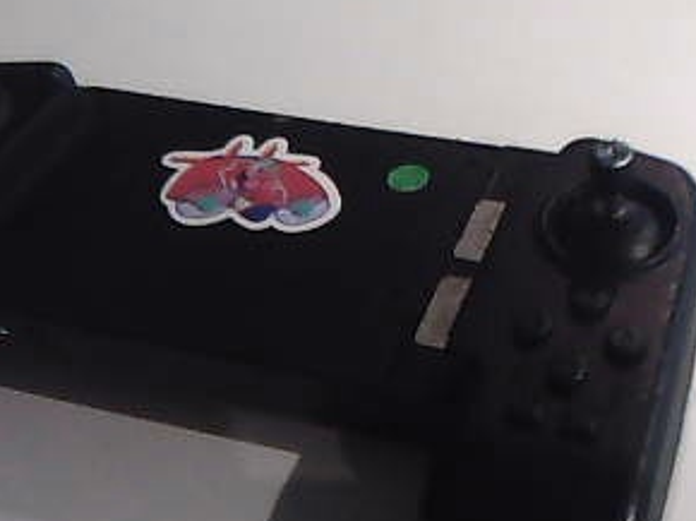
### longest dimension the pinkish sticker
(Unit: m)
0.043 meters.

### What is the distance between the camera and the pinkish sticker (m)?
0.264 meters.

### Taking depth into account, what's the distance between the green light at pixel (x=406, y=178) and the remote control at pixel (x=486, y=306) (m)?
0.056 meters.

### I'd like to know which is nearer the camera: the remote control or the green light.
The remote control.

